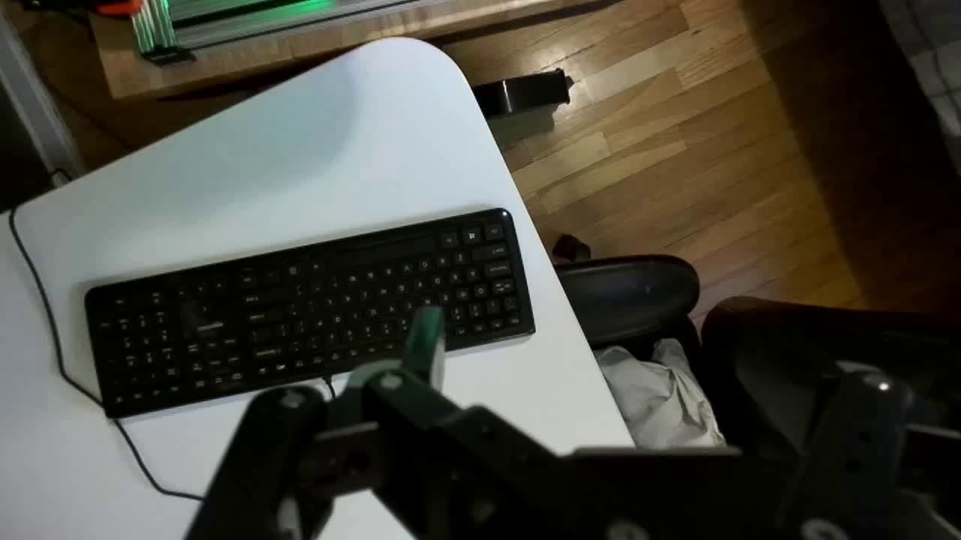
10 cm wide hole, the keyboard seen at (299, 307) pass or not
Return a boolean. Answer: False
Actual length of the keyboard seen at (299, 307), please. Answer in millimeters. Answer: About 451 mm, I think.
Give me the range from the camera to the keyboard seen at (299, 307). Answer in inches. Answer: 22.5 in, roughly.
